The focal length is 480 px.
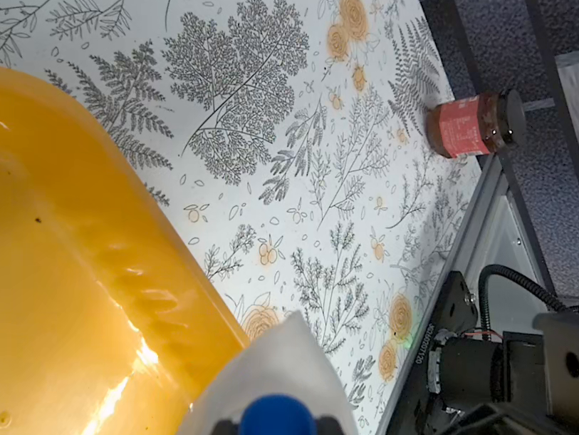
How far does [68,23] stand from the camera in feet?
0.77

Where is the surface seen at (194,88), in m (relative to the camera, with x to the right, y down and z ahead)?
(-0.060, -0.077, 0.294)

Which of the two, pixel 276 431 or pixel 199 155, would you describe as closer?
pixel 276 431

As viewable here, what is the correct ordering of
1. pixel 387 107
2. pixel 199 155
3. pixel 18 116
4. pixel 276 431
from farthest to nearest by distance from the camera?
pixel 387 107 > pixel 199 155 > pixel 18 116 > pixel 276 431

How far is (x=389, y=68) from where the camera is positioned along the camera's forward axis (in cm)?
47.0

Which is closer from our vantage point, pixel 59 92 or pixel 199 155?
pixel 59 92

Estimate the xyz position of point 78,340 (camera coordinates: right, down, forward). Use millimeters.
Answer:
(-102, 55, 235)

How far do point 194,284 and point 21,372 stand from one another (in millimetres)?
87

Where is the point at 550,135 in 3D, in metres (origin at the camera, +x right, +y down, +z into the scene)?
(0.331, -0.100, 0.619)

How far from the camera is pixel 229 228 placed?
1.021ft

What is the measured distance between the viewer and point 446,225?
540 millimetres

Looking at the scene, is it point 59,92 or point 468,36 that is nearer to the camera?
point 59,92

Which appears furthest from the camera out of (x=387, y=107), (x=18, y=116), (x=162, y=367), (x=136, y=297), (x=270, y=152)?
(x=387, y=107)

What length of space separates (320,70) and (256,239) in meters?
0.15

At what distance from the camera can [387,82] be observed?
0.47 meters

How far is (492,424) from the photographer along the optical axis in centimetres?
16.4

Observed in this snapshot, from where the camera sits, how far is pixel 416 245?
0.49m

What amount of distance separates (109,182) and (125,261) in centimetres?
5.1

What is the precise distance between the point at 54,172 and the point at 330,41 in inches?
10.60

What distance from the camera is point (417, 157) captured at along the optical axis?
0.50 meters

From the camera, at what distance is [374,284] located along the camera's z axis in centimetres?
43.0

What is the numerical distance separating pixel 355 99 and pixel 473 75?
0.901 feet

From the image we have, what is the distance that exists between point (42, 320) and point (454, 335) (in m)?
0.40
